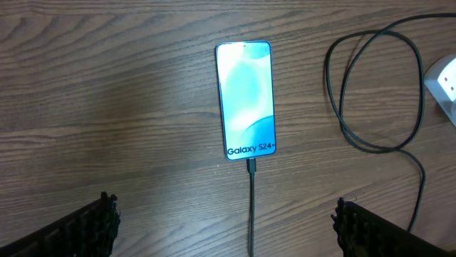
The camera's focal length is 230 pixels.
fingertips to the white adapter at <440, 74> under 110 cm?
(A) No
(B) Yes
(B)
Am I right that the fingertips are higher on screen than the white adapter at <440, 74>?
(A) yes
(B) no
(B)
